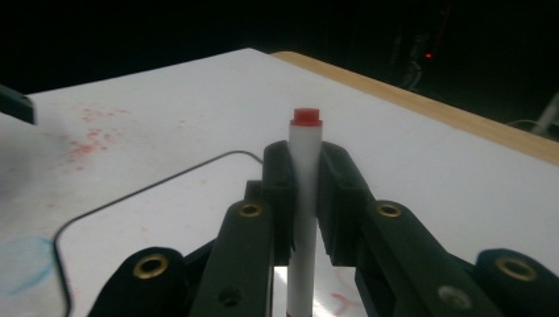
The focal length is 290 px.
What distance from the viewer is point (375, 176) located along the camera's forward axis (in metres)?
0.249

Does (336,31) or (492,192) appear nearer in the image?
(492,192)

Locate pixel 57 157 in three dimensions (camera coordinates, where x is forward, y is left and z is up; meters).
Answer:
(0.266, 0.208, 0.000)

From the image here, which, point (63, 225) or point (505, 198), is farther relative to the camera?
point (505, 198)

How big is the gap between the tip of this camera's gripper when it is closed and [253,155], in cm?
15.7

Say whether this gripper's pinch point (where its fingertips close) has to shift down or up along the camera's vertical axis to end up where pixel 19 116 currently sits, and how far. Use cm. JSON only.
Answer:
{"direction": "up", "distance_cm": 4.0}

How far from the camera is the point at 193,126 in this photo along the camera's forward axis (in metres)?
0.315

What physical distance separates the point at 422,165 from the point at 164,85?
34.6cm

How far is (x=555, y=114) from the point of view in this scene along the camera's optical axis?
46.12 inches

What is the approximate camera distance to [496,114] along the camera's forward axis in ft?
4.723

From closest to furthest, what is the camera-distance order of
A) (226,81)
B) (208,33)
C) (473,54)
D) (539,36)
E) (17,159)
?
(17,159), (226,81), (208,33), (539,36), (473,54)

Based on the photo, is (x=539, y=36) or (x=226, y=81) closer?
(x=226, y=81)

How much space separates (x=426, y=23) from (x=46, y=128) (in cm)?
186.3

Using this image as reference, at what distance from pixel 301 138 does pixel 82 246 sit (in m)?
0.175

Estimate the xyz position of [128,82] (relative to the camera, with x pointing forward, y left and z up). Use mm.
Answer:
(413, 218, 109)

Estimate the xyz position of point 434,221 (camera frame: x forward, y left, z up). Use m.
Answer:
(0.208, -0.114, -0.046)

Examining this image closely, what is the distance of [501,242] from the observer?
0.637ft

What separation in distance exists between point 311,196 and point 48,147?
301 mm

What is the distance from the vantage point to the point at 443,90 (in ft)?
5.496

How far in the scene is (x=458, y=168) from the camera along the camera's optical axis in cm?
26.0

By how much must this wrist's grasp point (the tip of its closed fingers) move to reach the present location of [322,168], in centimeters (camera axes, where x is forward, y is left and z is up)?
(-2.2, -0.5, 0.3)

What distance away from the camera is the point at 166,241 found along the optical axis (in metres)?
0.188

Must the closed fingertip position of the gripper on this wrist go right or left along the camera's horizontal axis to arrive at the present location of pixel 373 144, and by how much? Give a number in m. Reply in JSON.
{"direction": "right", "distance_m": 0.087}

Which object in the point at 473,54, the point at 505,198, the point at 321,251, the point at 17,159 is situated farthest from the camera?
the point at 473,54

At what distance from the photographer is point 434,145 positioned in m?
0.291

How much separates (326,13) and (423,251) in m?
1.424

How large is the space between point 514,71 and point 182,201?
1.672 m
